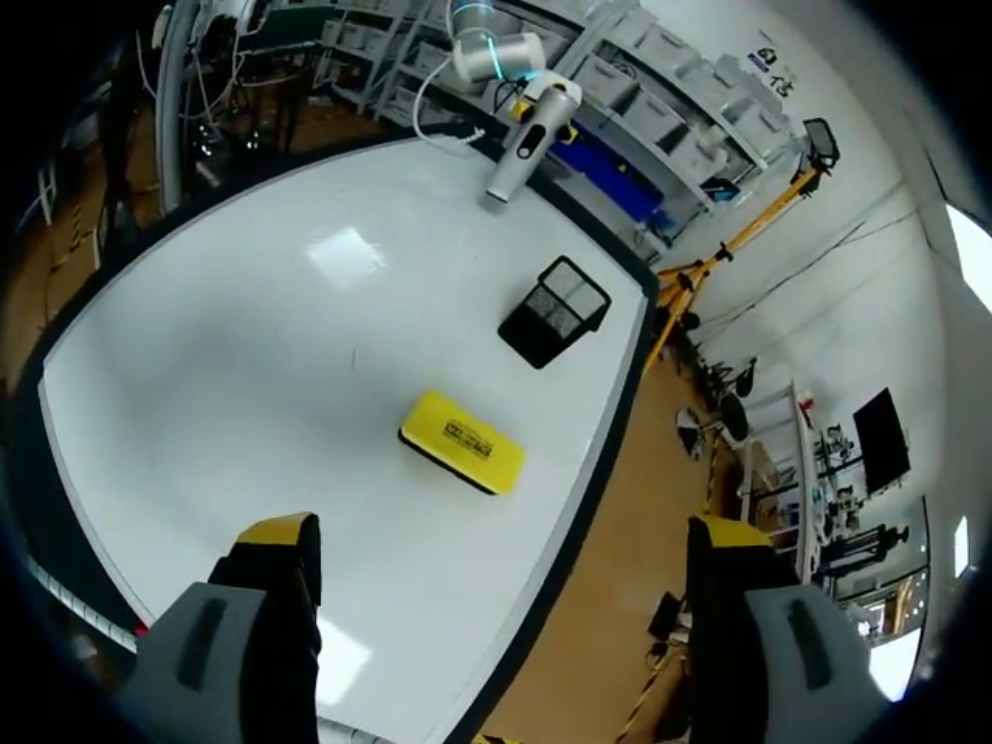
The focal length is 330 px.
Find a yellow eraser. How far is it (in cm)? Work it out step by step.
Location: (439, 427)
Edges: (413, 411), (515, 478)
Size in pixels = sqrt((515 - 413)^2 + (478 - 411)^2) = 122 px
Real size ≈ 10.4 cm
Distance from the camera = focal length * real size / size in pixels = 330 * 10.4 / 122 = 28.1 cm
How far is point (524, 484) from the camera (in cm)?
31.4
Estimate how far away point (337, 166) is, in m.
0.38
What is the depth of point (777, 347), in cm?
197.5
